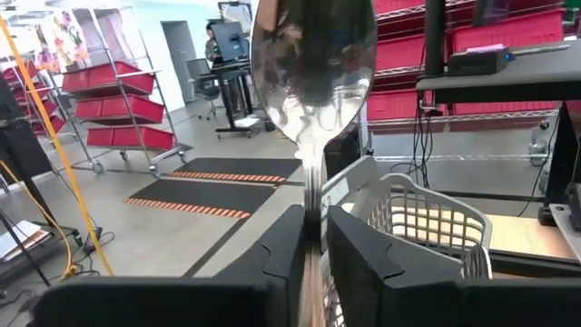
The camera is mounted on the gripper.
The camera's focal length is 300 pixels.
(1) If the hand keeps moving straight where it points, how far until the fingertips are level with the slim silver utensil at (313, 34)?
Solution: roughly 24 millimetres
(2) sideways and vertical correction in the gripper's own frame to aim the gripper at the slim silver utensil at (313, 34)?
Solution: 2 millimetres left / 64 millimetres up
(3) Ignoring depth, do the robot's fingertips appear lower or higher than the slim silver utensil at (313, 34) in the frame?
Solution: lower
